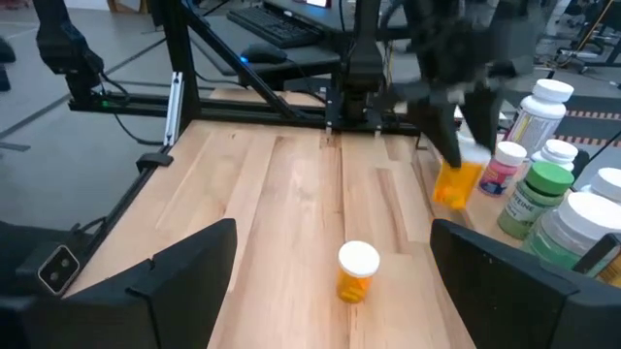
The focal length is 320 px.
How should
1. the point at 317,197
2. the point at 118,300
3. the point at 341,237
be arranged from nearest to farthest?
the point at 118,300 → the point at 341,237 → the point at 317,197

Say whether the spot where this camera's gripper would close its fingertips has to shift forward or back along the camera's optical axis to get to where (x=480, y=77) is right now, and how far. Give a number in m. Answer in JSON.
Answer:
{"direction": "forward", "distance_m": 0.191}

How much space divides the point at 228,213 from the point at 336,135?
308 millimetres

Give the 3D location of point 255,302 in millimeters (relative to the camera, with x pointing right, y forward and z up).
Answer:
(-62, 374, -150)

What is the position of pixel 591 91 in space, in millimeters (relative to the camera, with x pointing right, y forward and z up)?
(2902, 3209, 874)

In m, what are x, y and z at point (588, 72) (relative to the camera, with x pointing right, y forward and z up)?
(3.282, 3.667, 1.226)

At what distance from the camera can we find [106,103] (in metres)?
0.714

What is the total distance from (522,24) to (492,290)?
278 millimetres

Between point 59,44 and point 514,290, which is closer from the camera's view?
point 514,290

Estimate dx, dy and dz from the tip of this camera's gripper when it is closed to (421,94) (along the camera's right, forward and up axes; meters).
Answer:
(0.095, 0.183, 0.095)

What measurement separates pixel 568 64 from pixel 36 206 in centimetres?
498.7

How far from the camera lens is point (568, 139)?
2.455 metres

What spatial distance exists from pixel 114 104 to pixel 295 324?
25.51 inches

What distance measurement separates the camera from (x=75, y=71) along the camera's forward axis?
25.54 inches

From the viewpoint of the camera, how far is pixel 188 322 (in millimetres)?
73

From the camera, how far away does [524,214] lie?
396mm

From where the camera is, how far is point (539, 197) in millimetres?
375

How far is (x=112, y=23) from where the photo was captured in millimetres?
4170

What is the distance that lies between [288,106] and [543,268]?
2.130ft

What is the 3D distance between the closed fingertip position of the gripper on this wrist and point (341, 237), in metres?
0.360

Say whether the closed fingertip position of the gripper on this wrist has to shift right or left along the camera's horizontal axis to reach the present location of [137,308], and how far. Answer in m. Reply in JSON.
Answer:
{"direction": "left", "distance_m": 0.040}

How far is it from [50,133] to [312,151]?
7.624 ft

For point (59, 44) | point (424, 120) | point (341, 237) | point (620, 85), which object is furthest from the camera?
point (620, 85)

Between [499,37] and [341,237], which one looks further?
[341,237]

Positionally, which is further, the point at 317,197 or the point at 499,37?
the point at 317,197

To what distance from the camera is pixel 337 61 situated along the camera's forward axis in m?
0.886

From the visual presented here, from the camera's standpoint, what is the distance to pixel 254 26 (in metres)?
1.029
